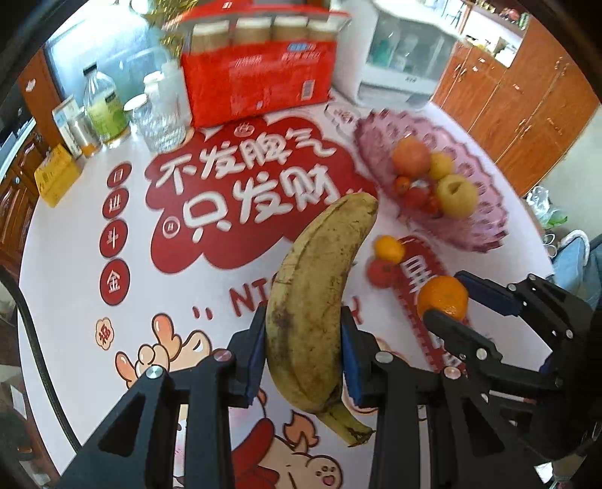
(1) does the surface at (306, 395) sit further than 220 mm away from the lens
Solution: no
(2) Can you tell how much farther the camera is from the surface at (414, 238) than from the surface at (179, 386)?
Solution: 227 mm
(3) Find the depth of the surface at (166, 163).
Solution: 310 mm
